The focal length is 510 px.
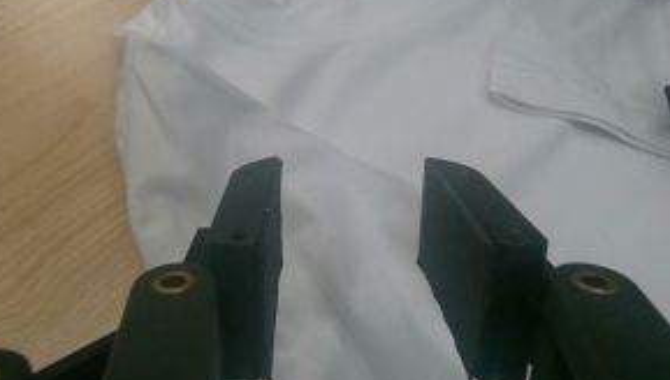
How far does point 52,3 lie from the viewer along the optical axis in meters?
0.189

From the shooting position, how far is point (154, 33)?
0.609 ft

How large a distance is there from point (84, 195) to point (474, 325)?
124mm

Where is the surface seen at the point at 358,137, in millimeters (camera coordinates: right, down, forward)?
(8, -18, 173)

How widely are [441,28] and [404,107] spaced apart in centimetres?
4.5

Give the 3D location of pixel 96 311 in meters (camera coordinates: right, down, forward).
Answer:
(-0.066, 0.034, 0.136)

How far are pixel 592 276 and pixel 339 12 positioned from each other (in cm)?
15.8

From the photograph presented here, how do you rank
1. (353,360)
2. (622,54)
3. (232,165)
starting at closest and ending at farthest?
(353,360) < (232,165) < (622,54)

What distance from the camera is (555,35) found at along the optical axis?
0.207m

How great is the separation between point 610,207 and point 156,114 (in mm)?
155

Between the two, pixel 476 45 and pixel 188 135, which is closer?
pixel 188 135

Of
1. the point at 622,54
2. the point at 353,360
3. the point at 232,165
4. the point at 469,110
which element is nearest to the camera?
the point at 353,360

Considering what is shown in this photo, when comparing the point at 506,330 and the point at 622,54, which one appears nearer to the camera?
the point at 506,330

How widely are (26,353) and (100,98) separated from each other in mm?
85

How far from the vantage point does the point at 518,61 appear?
0.198 meters

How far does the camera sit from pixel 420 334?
0.144 m

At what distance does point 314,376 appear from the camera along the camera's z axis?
5.31 inches

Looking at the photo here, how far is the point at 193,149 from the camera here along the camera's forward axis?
0.164 metres

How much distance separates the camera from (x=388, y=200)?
16.3 cm

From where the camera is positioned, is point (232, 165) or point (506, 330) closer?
point (506, 330)

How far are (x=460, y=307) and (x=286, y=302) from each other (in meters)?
0.070

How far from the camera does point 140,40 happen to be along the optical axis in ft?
0.600

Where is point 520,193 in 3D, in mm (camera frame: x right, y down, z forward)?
(61, 1, 169)
